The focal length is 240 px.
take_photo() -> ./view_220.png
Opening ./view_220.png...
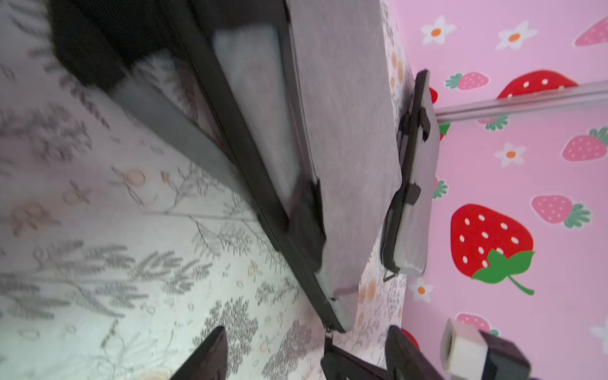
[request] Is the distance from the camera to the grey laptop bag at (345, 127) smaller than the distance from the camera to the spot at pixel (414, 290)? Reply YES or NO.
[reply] YES
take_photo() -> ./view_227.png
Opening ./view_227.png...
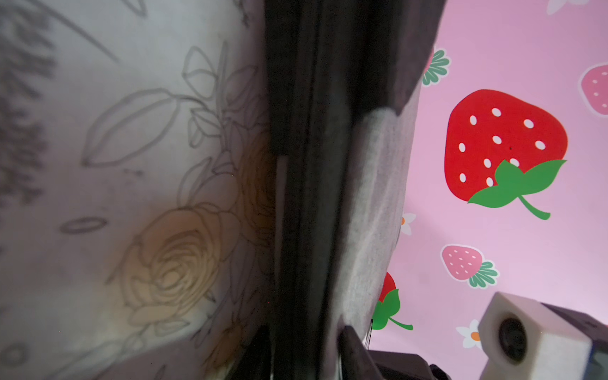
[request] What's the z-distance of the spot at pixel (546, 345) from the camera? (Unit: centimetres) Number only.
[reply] 9.3
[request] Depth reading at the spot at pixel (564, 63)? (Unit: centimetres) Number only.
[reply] 35.2
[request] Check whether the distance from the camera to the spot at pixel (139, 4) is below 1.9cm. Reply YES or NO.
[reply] NO
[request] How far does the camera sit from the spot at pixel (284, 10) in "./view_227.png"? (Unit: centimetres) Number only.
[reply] 6.8
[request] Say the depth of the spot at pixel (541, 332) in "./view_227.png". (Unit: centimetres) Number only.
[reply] 9.5
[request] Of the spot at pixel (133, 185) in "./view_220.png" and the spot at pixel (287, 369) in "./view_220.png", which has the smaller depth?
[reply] spot at pixel (133, 185) in "./view_220.png"
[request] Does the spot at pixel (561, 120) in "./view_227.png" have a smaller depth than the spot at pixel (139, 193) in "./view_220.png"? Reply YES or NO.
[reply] NO
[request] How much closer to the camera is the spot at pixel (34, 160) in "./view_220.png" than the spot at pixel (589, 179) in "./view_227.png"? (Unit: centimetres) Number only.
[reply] 24.5
